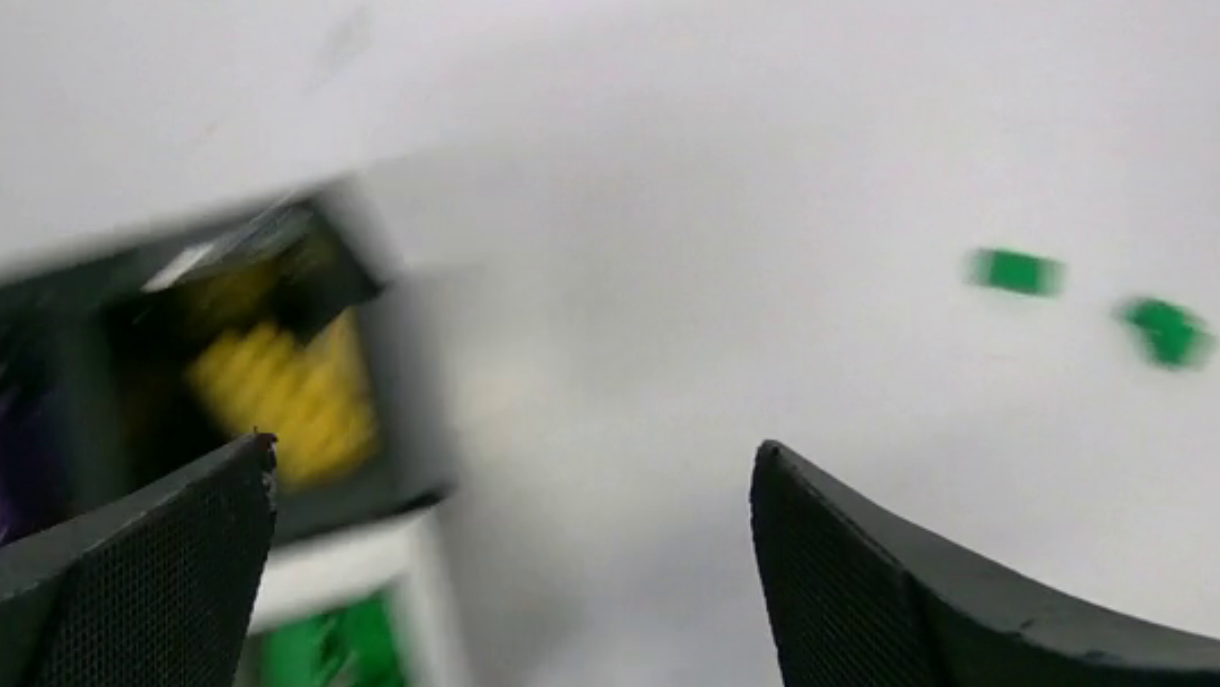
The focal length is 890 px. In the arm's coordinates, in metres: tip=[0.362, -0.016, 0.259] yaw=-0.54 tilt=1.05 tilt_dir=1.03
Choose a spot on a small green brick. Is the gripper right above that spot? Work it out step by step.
Small green brick: pixel (998, 268)
Spot straight below the gripper: (528, 480)
Gap right in the image ≈ 0.218 m
Gap up in the image ≈ 0.101 m
Image right, in the arm's axes = (cos(yaw), sin(yaw)) = (cos(-0.54), sin(-0.54)) = (0.858, -0.514)
Image up, in the arm's axes = (-sin(yaw), cos(yaw)) = (0.514, 0.858)
Move = gap right · image right + gap up · image up = 0.218 · (0.858, -0.514) + 0.101 · (0.514, 0.858) = (0.239, -0.025) m
Target = tip + move = (0.362, -0.016) + (0.239, -0.025) = (0.601, -0.041) m
Length of the move = √(0.239² + (-0.025)²) = 0.240 m
Lined up (within 0.02 m)? 0.240 ≥ 0.02, so no
